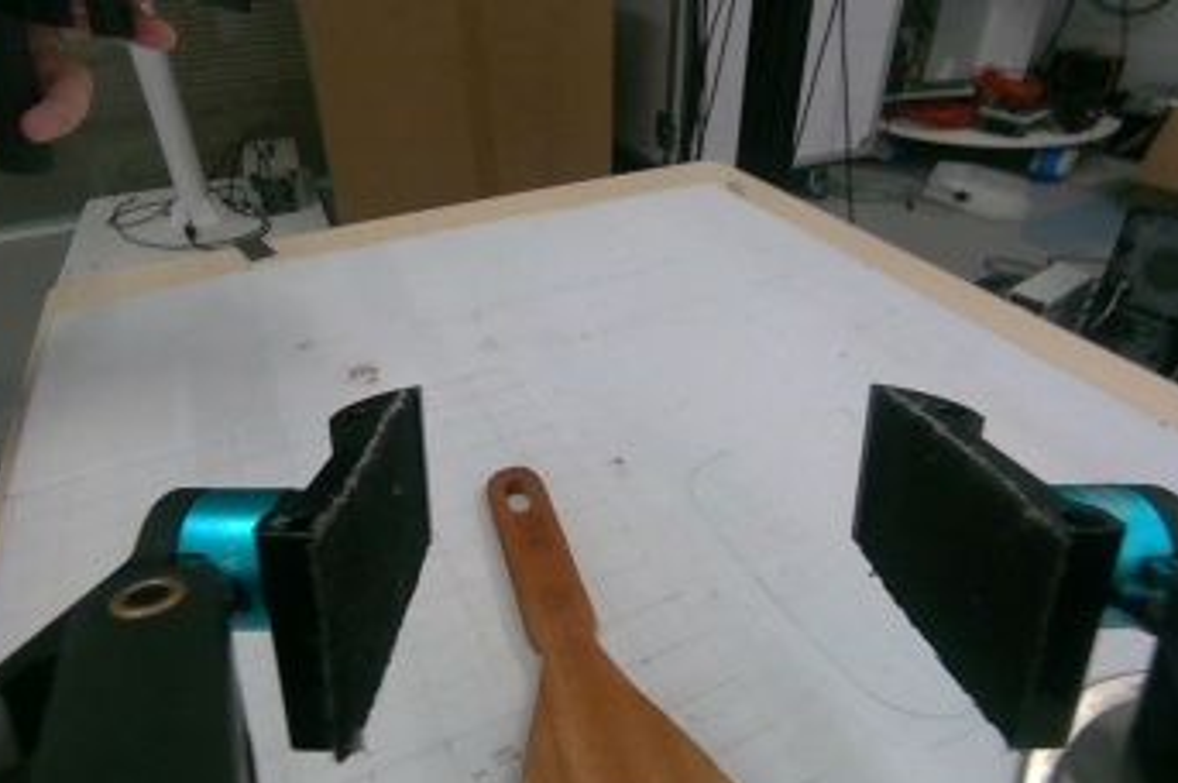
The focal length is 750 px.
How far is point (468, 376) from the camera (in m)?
0.41
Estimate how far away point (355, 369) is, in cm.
41.5
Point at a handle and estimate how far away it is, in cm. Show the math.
Position in the image: (554, 602)
Opposite edges: (511, 566), (567, 549)
Apparent size = √((567 − 511)² + (566 − 549)²) = 59 px
Actual size ≈ 2.2 cm
Depth = focal length × actual size / apparent size = 750 × 2.2 / 59 = 28.0 cm
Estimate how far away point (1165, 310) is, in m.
1.36
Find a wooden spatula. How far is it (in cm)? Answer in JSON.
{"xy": [619, 767], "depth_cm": 21.5}
